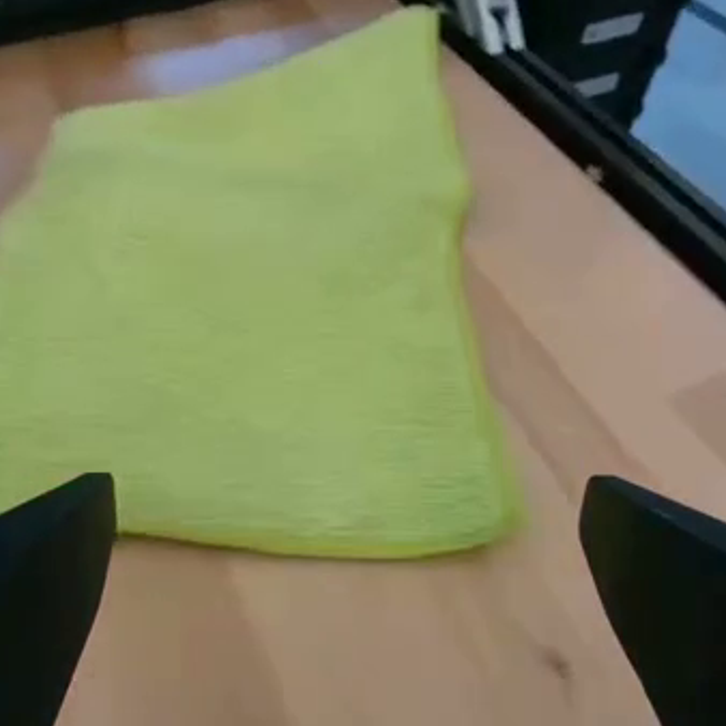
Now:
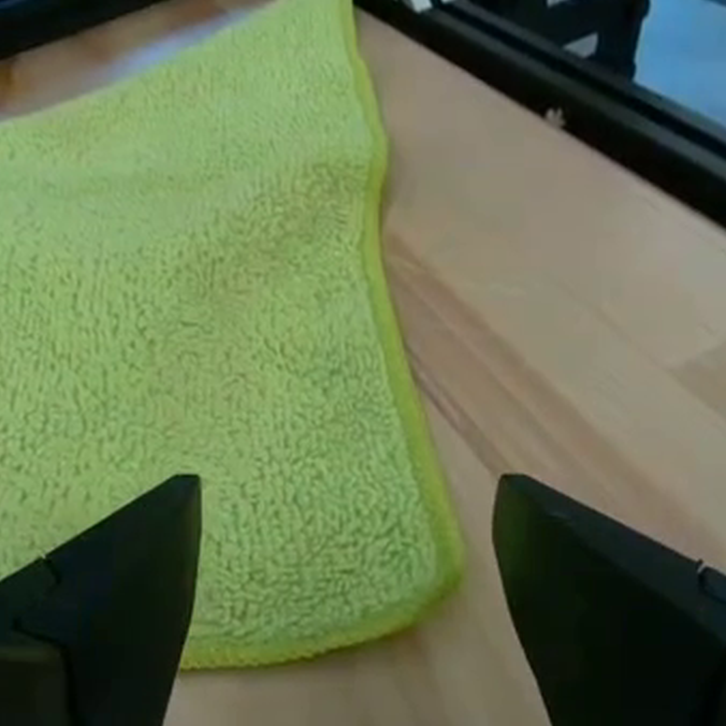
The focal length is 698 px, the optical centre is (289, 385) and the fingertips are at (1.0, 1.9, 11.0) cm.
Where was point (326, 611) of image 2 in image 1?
[425, 528]
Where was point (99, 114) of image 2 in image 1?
[230, 109]
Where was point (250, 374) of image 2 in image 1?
[368, 357]
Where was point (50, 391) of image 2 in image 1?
[224, 350]
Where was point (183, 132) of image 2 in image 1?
[300, 138]
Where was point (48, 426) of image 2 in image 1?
[225, 375]
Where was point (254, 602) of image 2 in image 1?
[374, 517]
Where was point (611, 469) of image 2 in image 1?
[619, 460]
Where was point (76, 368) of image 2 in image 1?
[241, 334]
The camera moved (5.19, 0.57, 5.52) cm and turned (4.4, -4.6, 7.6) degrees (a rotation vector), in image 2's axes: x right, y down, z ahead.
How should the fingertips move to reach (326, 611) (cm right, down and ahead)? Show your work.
Match in image 1: (425, 528)
Lens distortion: small
With the camera's turn undone = (425, 528) rotated by (-4.4, 4.6, -7.6) degrees = (509, 564)
Parallax in x = 509 - 326 = 183 px
Pixels from centre = 509 - 289 = 220 px
Depth = (focal length × move right - pixels from centre × move ahead) / parallax = (698 × 5.19 - 220 × 5.52) / 183 = (3622.62 - 1214.4) / 183 = 2408.22 / 183 = 13.2 cm
Right of the camera = (x - centre x) × depth / focal length = (326 - 289) × 13.2 / 698 = 0.7 cm
Down from the camera = (y - centre y) × depth / focal length = (611 - 385) × 13.2 / 698 = 4.3 cm
Offset = (right, down, depth) - fingertips = (0.7, 4.3, 13.2) - (1.0, 1.9, 11.0) = (-0.3, 2.4, 2.2) cm
Is that point where the fingertips would close? no
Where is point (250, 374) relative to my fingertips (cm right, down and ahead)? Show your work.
Match in image 1: (368, 357)
Lens distortion: small
With the camera's turn undone = (368, 357) rotated by (-4.4, 4.6, -7.6) degrees = (424, 396)
Parallax in x = 424 - 250 = 174 px
Pixels from centre = 424 - 289 = 135 px
Depth = (focal length × move right - pixels from centre × move ahead) / parallax = (698 × 5.19 - 135 × 5.52) / 174 = (3622.62 - 745.2) / 174 = 2877.42 / 174 = 16.5 cm
Right of the camera = (x - centre x) × depth / focal length = (250 - 289) × 16.5 / 698 = -0.9 cm
Down from the camera = (y - centre y) × depth / focal length = (374 - 385) × 16.5 / 698 = -0.3 cm
Offset = (right, down, depth) - fingertips = (-0.9, -0.3, 16.5) - (1.0, 1.9, 11.0) = (-1.9, -2.2, 5.5) cm
Is that point where the fingertips would close? no
